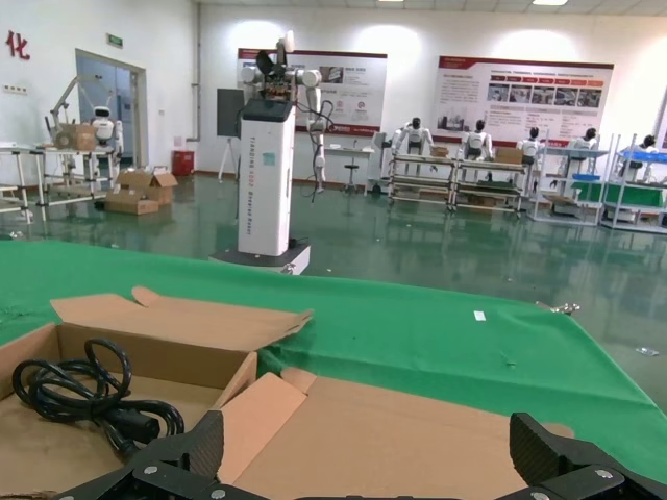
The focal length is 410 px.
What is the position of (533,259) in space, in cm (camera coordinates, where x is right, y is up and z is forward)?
(194.9, -7.4, 401.7)

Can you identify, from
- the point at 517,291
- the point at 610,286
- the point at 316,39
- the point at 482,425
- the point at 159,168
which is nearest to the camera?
the point at 482,425

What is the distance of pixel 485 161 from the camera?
20.014 feet

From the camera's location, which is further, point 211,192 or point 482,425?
point 211,192

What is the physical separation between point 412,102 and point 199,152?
3.794 m

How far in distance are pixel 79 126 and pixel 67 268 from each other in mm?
4426

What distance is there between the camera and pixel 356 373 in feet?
1.667

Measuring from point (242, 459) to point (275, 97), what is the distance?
2.599m

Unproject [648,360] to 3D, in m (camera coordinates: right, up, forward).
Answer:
(1.800, -0.625, 2.321)

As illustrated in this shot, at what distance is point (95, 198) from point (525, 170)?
5.908m

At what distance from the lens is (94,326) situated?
0.471 meters

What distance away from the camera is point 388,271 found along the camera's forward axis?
135.35 inches

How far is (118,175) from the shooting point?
500.7 cm

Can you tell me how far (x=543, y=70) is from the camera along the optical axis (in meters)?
6.212

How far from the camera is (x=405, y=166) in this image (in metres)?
6.433

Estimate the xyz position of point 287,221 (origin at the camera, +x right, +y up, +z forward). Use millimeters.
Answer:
(-323, 206, 2717)

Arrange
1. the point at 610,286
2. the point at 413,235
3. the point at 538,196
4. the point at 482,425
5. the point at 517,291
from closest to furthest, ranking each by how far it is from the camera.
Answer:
the point at 482,425 < the point at 517,291 < the point at 610,286 < the point at 413,235 < the point at 538,196

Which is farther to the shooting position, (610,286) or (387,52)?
(387,52)

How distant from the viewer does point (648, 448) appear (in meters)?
0.415

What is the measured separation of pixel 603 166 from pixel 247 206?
584.1 cm

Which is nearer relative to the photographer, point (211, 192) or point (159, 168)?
point (159, 168)

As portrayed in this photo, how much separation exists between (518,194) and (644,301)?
10.260 feet

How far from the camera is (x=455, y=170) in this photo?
611.4 centimetres
